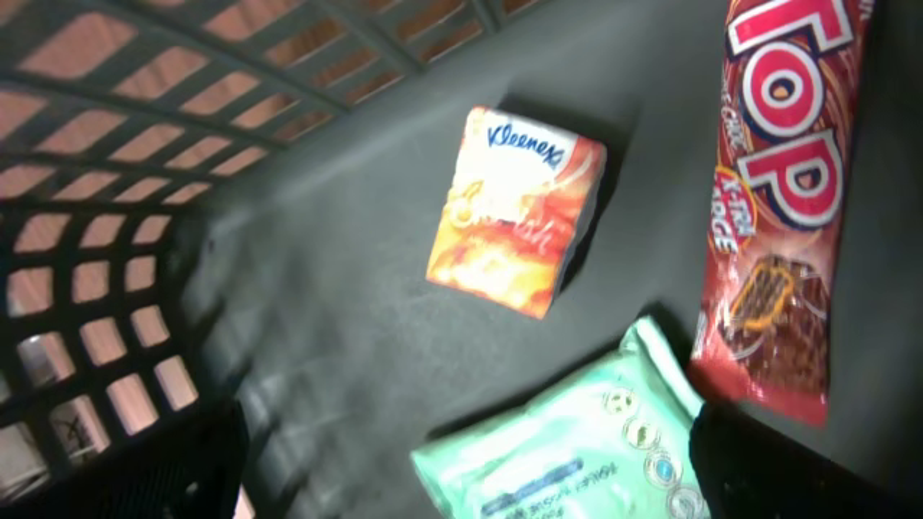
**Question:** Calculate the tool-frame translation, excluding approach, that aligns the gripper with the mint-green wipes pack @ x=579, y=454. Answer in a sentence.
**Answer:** It's 4.6 cm to the right and 8.0 cm down in the gripper's frame.

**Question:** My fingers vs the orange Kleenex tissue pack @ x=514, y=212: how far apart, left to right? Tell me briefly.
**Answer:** It comes to 1.9 cm to the right.

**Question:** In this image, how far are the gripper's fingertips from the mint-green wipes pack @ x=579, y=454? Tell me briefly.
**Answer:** Around 11.2 cm to the mint-green wipes pack @ x=579, y=454.

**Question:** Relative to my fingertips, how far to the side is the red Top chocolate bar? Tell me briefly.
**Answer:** 11.3 cm to the right, roughly.

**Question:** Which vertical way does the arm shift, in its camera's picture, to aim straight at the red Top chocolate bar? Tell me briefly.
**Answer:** Looks like up.

